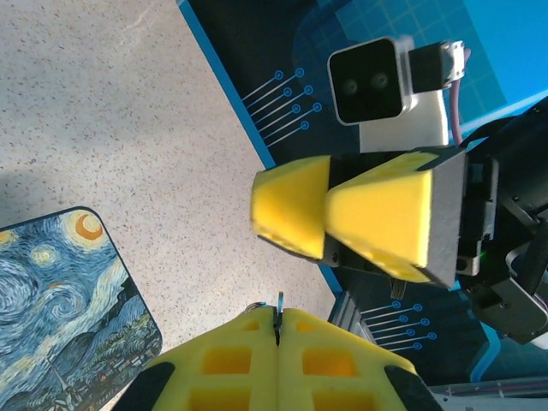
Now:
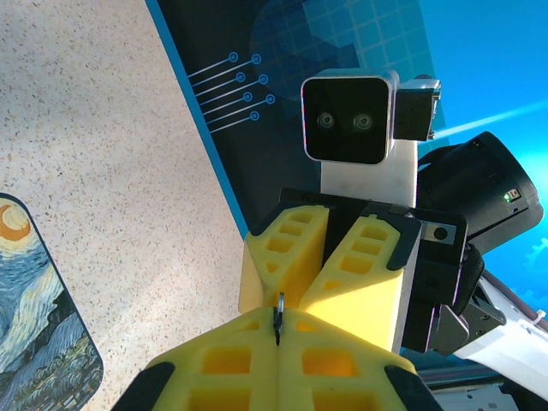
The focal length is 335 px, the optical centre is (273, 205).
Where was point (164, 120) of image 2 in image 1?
[220, 141]
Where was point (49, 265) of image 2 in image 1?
[117, 258]
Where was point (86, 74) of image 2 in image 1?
[150, 112]
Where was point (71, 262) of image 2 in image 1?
[145, 263]
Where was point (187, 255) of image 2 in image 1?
[247, 258]
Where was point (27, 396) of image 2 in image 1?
[104, 352]
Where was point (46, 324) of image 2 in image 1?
[116, 301]
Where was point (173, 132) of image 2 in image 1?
[229, 150]
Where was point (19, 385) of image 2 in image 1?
[98, 343]
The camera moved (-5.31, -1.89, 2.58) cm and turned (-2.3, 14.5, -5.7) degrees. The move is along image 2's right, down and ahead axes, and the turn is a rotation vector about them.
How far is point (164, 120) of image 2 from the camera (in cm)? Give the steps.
In image 1: (220, 141)
Lens distortion: small
With the camera's turn undone = (220, 141) rotated by (2.3, -14.5, 5.7) degrees = (135, 112)
Shift in x = 135 - 164 = -29 px
Pixels from centre = 135 - 273 = -138 px
Depth = (focal length * move right - pixels from centre * move ahead) / shift = (335 * (-5.31) - (-138) * 2.58) / (-29) = (-1778.85 - (-356.04)) / (-29) = -1422.81 / (-29) = 49.1 cm
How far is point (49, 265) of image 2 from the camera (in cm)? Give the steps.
In image 1: (117, 258)
Lens distortion: small
With the camera's turn undone = (117, 258) rotated by (2.3, -14.5, 5.7) degrees = (-6, 229)
Shift in x = -6 - 49 = -55 px
Pixels from centre = -6 - 273 = -279 px
Depth = (focal length * move right - pixels from centre * move ahead) / shift = (335 * (-5.31) - (-279) * 2.58) / (-55) = (-1778.85 - (-719.82)) / (-55) = -1059.03 / (-55) = 19.3 cm
